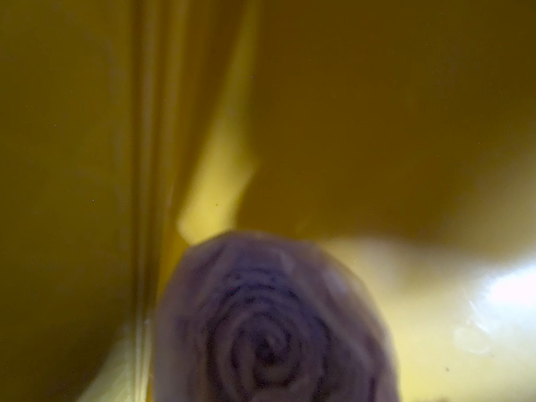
Input: How close are the fingertips to the lavender roll, distance-wise?
Output: approx. 0.012 m
